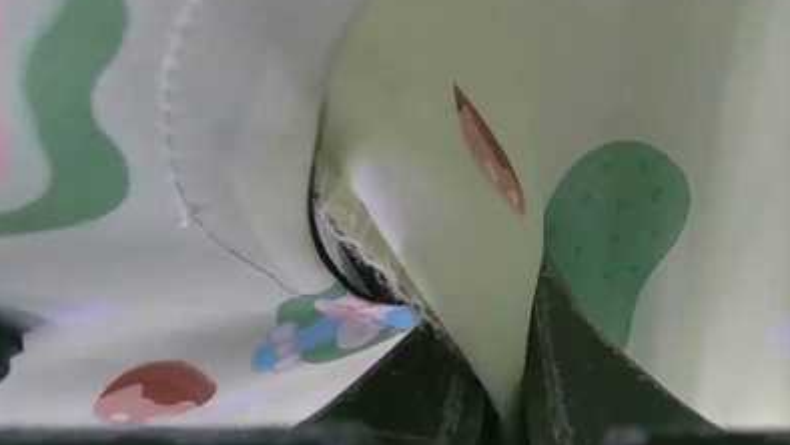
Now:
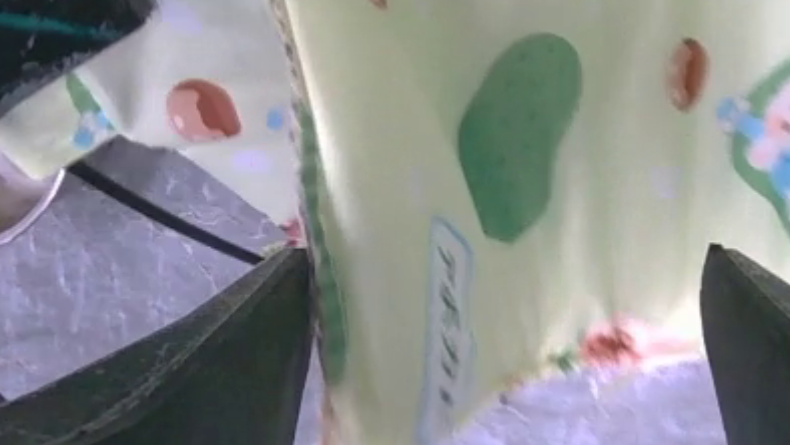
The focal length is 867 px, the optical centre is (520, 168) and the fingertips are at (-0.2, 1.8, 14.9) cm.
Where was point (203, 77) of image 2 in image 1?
[149, 360]
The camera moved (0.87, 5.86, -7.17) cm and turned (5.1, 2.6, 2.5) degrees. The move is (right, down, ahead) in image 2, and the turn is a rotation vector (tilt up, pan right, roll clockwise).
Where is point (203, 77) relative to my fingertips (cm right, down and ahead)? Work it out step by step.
In image 1: (149, 360)
Lens distortion: small
Without the rotation = (149, 360) rotated by (-5.1, -2.6, -2.5) degrees = (102, 466)
Shift in y = 466 - 77 = 389 px
Pixels from centre = 466 - 168 = 298 px
Depth = (focal length * move down - pixels from centre * move ahead) / shift = (867 * 5.86 - 298 * (-7.17)) / 389 = (5080.62 - (-2136.66)) / 389 = 7217.28 / 389 = 18.6 cm
Right of the camera = (x - centre x) * depth / focal length = (203 - 520) * 18.6 / 867 = -6.8 cm
Down from the camera = (y - centre y) * depth / focal length = (77 - 168) * 18.6 / 867 = -2.0 cm
Offset = (right, down, depth) - fingertips = (-6.8, -2.0, 18.6) - (-0.2, 1.8, 14.9) = (-6.6, -3.8, 3.7) cm
If I closed now, would that point be between the fingertips? no
